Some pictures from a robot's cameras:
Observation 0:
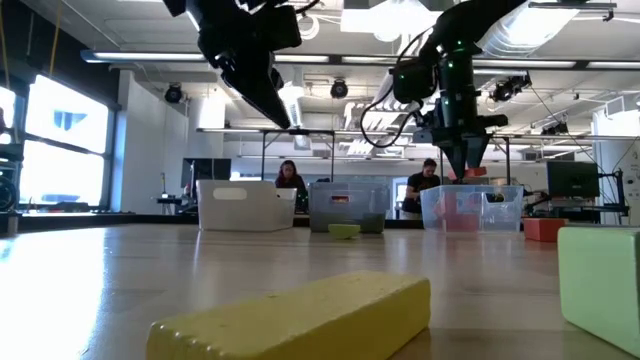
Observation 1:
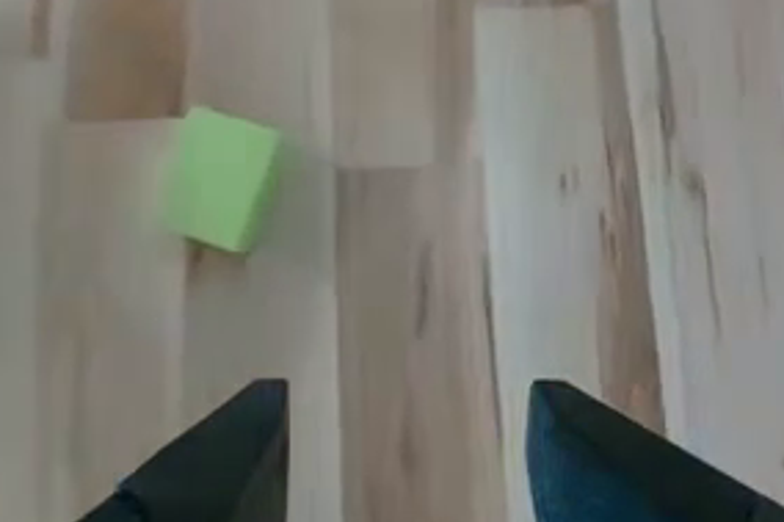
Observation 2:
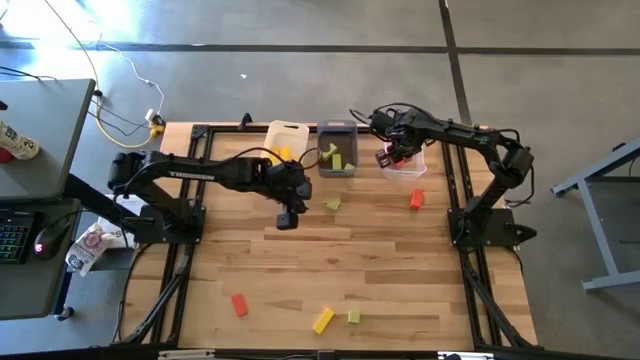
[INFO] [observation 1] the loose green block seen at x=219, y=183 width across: 3.3 centimetres.
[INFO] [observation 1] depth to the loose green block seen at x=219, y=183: 24.9 centimetres.
